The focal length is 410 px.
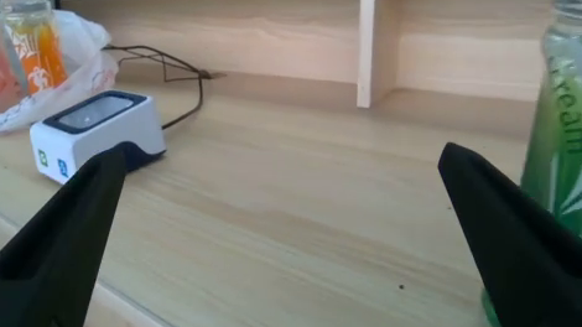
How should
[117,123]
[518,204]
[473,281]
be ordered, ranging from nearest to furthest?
[518,204]
[473,281]
[117,123]

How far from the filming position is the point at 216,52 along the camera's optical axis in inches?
31.64

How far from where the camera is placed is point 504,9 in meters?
0.48

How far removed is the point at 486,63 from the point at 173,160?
0.39 metres

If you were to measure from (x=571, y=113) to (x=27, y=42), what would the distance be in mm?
671

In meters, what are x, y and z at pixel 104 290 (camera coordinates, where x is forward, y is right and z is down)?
(0.257, -0.123, 0.084)

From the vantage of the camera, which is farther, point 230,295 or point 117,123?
point 117,123

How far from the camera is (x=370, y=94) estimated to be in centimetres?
53.4

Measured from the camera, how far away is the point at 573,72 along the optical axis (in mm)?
141

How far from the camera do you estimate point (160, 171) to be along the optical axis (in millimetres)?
419

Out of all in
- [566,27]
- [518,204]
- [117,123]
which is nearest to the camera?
[518,204]

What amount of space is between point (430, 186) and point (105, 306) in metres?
0.26

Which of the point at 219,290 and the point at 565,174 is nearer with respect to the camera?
the point at 565,174

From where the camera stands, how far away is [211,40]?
31.47 inches

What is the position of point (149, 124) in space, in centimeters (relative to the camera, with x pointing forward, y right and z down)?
(43.6, -15.5, -4.3)

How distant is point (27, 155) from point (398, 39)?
506 millimetres

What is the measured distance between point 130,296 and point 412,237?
7.50 inches

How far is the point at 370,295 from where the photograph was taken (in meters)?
0.24

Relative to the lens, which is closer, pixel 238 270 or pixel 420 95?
pixel 238 270

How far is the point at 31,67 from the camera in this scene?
0.59 m

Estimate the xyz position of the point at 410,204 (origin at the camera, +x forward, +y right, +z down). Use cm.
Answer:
(31.5, 9.0, 3.1)

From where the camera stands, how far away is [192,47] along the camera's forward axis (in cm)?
83.7
